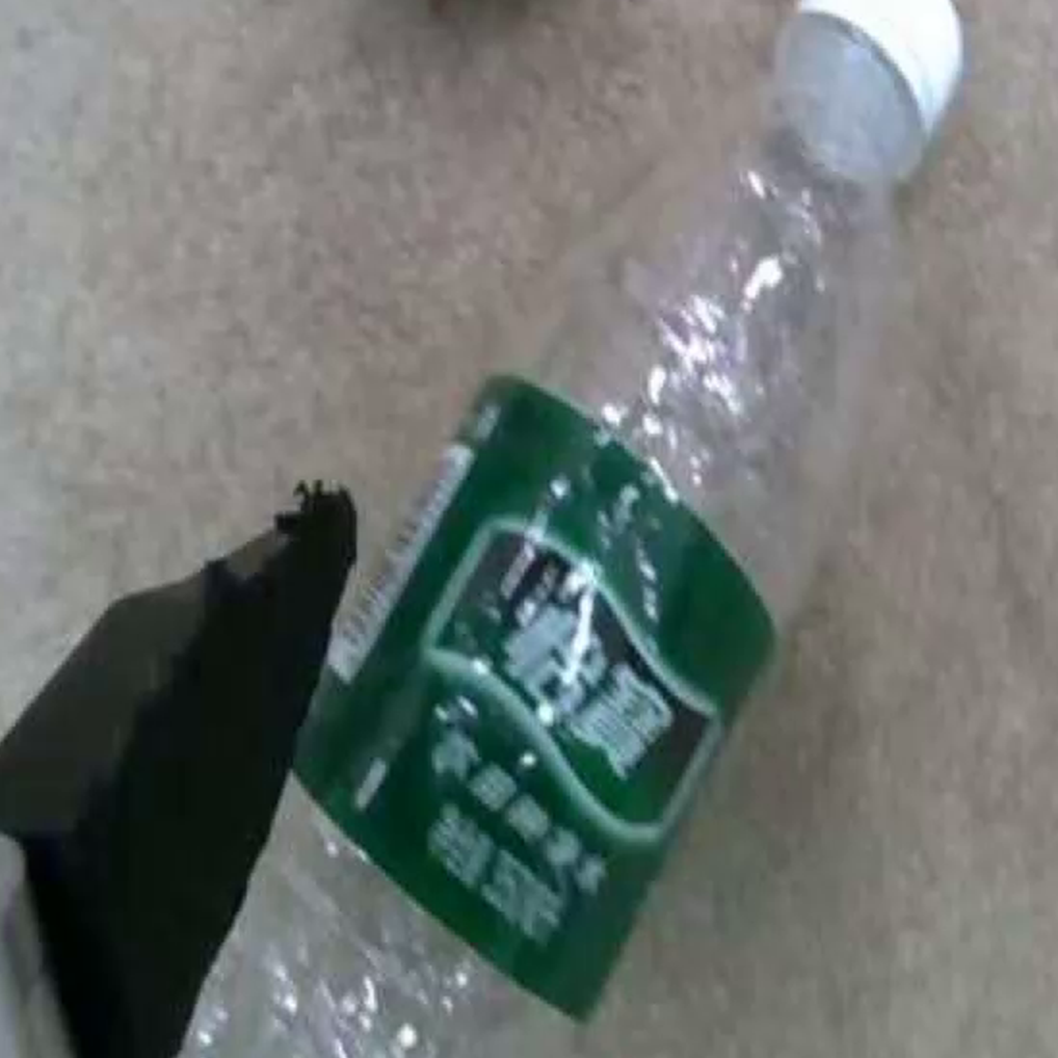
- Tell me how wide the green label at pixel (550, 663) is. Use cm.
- 5.2 cm
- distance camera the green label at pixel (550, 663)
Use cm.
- 12.7 cm
